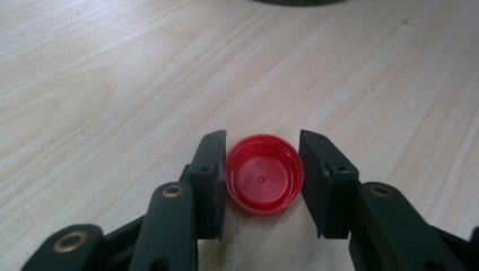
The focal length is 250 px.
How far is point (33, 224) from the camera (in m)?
0.098
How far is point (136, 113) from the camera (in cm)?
12.4
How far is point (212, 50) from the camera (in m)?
0.146
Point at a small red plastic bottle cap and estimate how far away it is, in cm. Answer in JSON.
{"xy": [263, 173], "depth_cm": 9.3}
